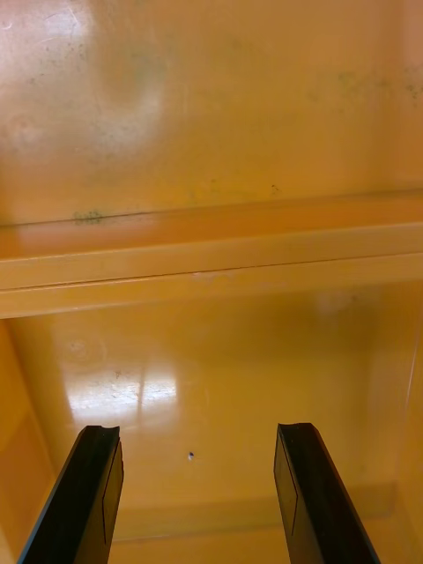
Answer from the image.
Prompt: Please compare pixel (224, 48) and pixel (385, 403) and say which is nearer to the camera. Answer in a sentence.
Response: Of pixel (224, 48) and pixel (385, 403), the camera is closer to pixel (224, 48).

Prompt: From the camera, how far is pixel (235, 196) in cm? Answer in a sentence.
Response: The camera sees pixel (235, 196) at a depth of 21.9 cm.

Prompt: Depth ordering question: pixel (212, 543) in front of pixel (67, 130) relative to the camera? Reply YES or NO.
Response: NO

